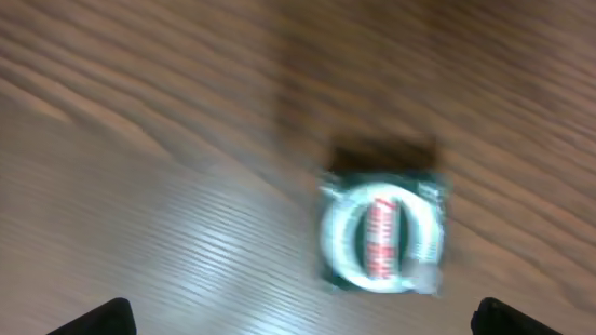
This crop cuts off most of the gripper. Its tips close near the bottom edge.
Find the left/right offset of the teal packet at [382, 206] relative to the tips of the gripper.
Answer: right by 4.2 cm
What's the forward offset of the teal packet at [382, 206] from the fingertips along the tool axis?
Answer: 8.5 cm
